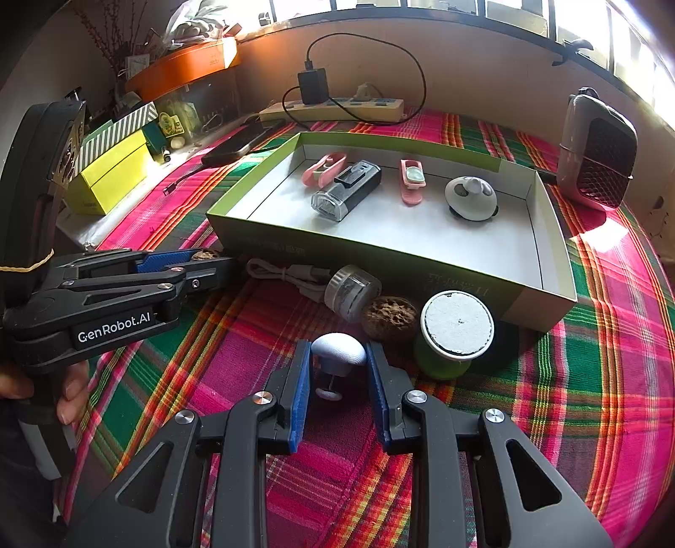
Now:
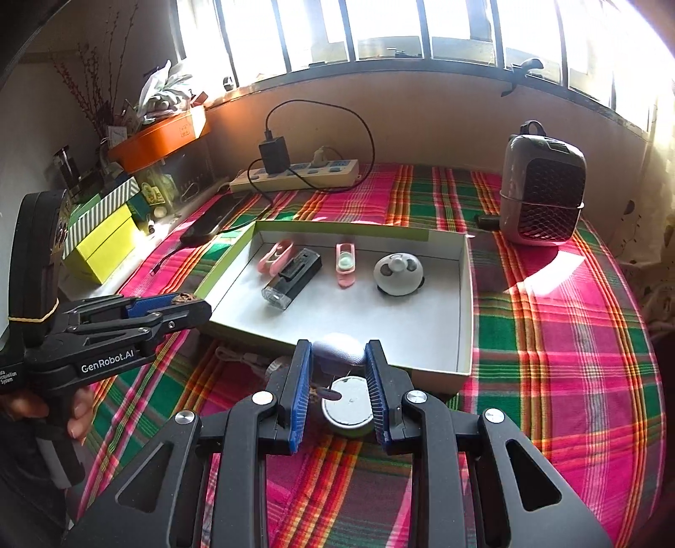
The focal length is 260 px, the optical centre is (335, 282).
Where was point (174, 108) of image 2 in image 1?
[205, 34]
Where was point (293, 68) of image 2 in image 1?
[339, 7]
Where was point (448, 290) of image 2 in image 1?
[521, 225]
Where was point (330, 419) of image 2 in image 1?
[436, 346]
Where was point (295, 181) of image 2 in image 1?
[336, 111]
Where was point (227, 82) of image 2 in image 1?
[262, 17]
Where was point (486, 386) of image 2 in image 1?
[571, 328]
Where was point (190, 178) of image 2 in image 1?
[214, 109]
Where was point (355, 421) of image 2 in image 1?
[468, 349]
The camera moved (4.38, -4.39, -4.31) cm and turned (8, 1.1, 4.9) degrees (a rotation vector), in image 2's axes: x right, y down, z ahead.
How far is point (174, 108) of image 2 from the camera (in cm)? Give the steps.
Same point in image 1: (205, 34)
Lens distortion: too large to triangulate
Depth by eye ≈ 36.2 cm
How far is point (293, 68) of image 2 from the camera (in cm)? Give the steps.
Same point in image 1: (339, 7)
Lens distortion: too large to triangulate
Depth by eye ≈ 39.6 cm
